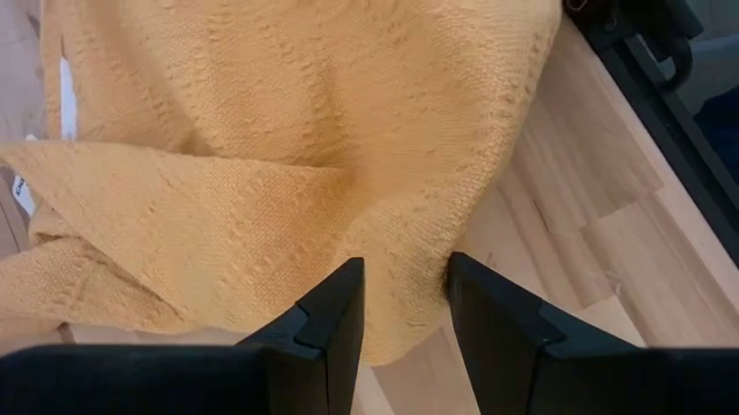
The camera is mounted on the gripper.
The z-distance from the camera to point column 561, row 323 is 67 millimeters.
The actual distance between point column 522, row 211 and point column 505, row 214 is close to 9 millimeters.
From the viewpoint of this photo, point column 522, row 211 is 204 millimeters away.
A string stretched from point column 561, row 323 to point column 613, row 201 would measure 160 millimeters.
